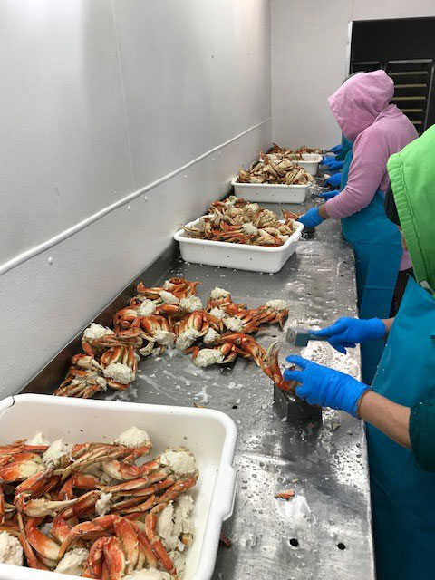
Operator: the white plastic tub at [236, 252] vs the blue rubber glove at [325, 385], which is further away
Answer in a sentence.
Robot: When the white plastic tub at [236, 252] and the blue rubber glove at [325, 385] are compared by camera distance, the farther is the white plastic tub.
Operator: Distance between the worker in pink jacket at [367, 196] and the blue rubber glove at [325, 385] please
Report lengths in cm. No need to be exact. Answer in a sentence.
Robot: The estimated distance from the blue rubber glove at [325, 385] to the worker in pink jacket at [367, 196] is 116 cm.
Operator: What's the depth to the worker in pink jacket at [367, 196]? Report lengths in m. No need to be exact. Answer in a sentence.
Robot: The worker in pink jacket at [367, 196] is at a depth of 2.28 m.
